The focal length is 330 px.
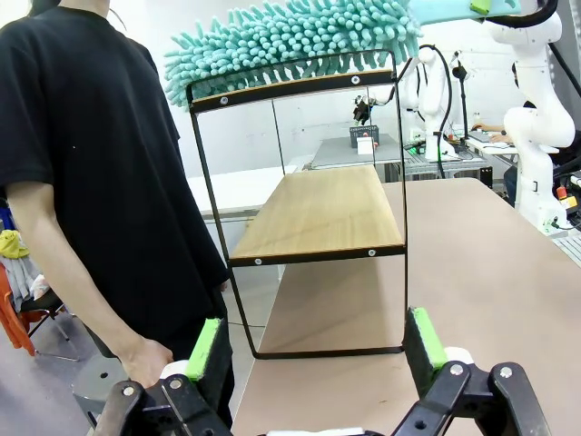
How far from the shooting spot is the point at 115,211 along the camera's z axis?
0.423 metres

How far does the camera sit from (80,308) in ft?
1.212

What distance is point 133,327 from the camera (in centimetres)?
45.7

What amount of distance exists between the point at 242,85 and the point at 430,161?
186.3 cm

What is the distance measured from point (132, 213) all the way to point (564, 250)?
3.598 feet

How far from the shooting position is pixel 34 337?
177.1cm

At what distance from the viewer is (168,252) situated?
0.506 m

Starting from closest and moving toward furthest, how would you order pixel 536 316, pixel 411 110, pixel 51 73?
pixel 51 73 → pixel 536 316 → pixel 411 110

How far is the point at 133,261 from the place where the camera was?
1.481 feet

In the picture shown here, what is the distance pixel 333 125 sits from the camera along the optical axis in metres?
3.434

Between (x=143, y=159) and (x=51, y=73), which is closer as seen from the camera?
(x=51, y=73)

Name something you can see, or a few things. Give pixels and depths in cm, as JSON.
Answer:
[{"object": "person", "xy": [90, 163], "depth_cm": 38.5}]

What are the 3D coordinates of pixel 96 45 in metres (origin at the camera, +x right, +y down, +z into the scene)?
(-0.307, -0.279, 0.399)

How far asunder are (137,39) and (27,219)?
1765 millimetres

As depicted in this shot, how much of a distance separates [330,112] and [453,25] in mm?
1721

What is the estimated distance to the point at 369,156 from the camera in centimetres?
199.0

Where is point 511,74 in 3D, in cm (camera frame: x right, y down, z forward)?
(248.0, -168.3, 284.8)

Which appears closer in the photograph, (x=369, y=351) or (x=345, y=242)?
(x=345, y=242)
